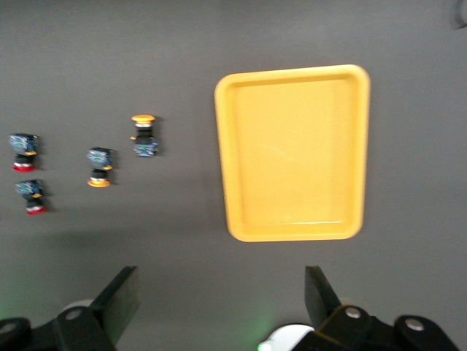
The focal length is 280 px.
How wide should I open the fingers to get around the yellow tray?
Answer: About 10.6 in
What depth does the camera see the yellow tray at?
Answer: About 21.2 in
